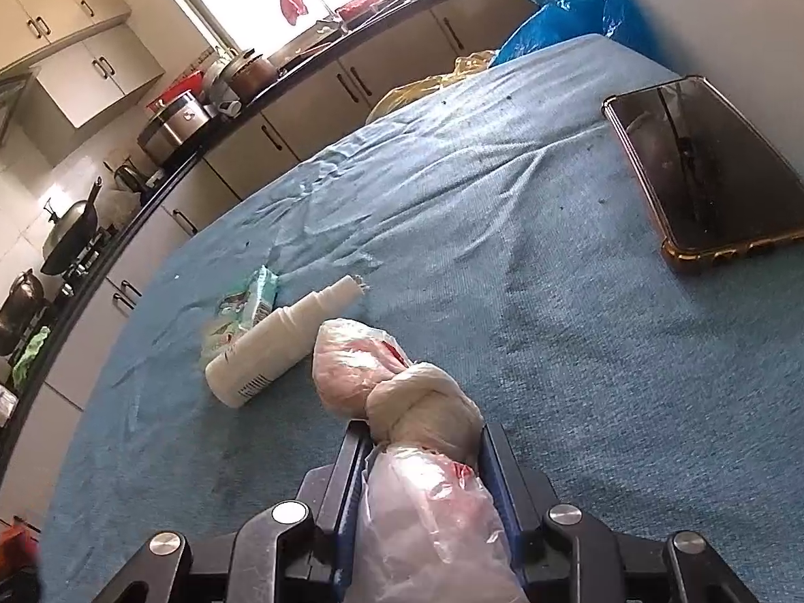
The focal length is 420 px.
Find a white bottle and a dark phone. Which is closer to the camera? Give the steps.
White bottle: pixel (283, 338), depth ~ 21.3 cm
Dark phone: pixel (721, 194), depth ~ 14.2 cm
Comparison: 14.2 < 21.3
Closer: dark phone
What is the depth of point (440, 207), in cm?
25.7
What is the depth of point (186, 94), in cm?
139.0
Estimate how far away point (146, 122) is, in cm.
177.9
